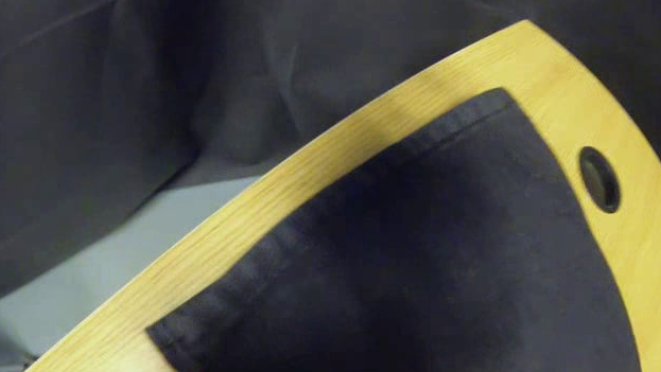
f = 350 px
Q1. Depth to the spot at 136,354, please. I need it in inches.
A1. 4.2

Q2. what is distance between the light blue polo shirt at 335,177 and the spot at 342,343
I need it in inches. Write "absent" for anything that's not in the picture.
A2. absent

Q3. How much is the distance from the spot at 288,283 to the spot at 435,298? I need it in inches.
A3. 2.5

